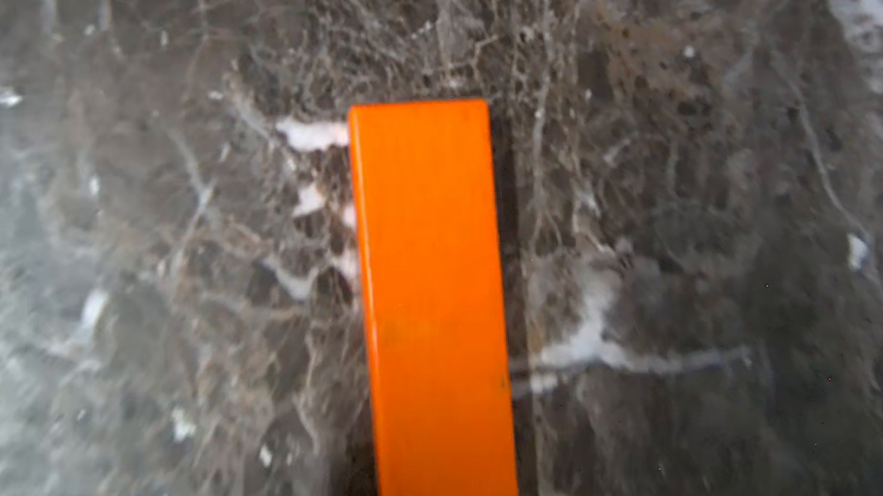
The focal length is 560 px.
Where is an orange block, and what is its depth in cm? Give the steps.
Position in the image: (422, 144)
Opposite edges: (366, 338), (505, 328)
Apparent size = √((505 - 366)² + (338 - 328)²) = 139 px
Physical size ≈ 2.9 cm
Depth = focal length × physical size / apparent size = 560 × 2.9 / 139 = 11.7 cm
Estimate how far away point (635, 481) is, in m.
0.139
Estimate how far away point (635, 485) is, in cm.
13.9
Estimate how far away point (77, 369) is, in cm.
11.4
